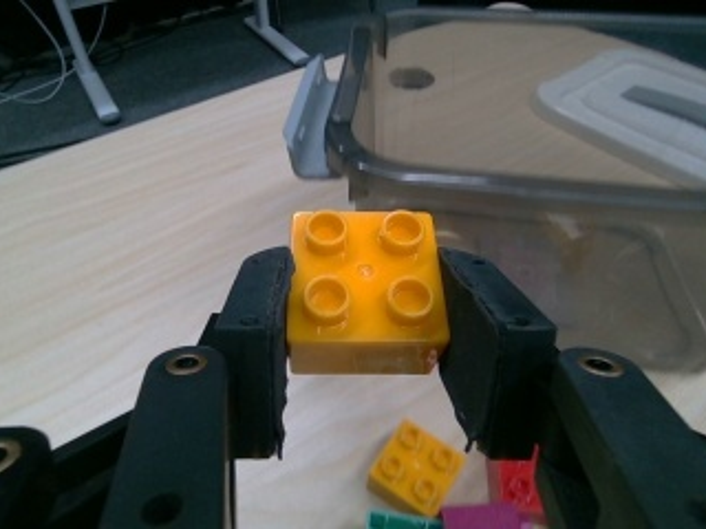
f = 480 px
Relative to the camera, the surface at column 40, row 73 is deeper than the orange four-stud brick at pixel column 365, row 289 by 166.7 centimetres.
Relative to the camera, the surface at column 51, row 131 is deeper than the surface at column 506, row 342 by 144.2 centimetres.
Relative to the camera, the surface at column 7, row 106 is deeper than the surface at column 400, row 459 by 140.7 centimetres.
